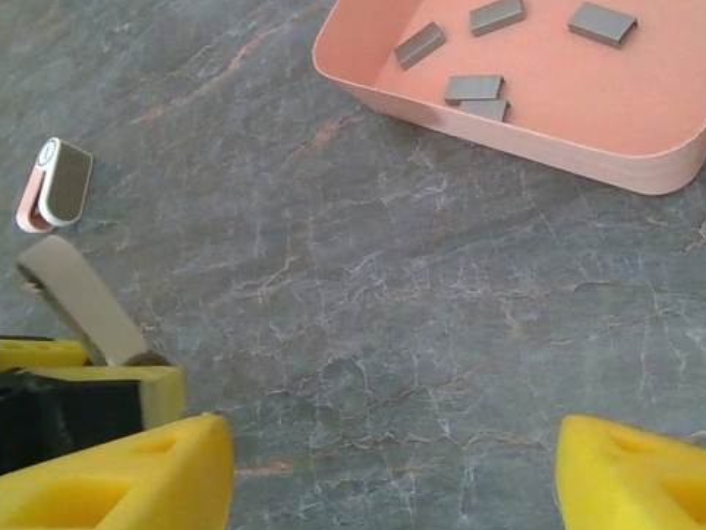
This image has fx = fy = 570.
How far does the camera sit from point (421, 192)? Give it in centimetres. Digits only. 26.4
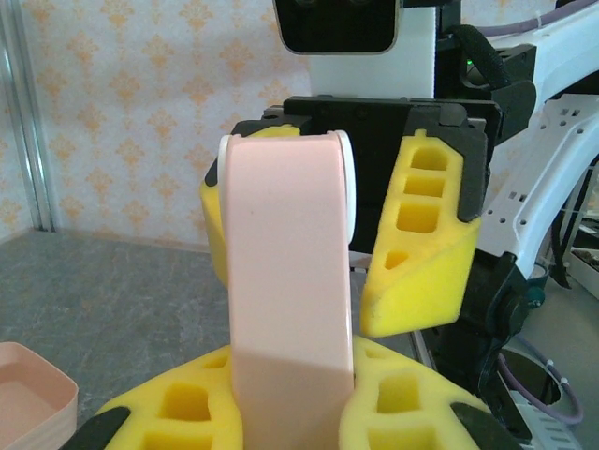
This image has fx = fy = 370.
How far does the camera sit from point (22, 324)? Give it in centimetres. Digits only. 45.5
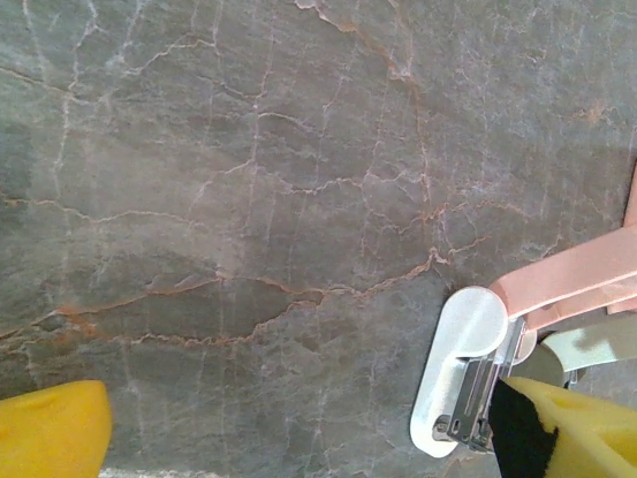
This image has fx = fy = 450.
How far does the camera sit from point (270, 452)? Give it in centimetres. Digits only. 13.3
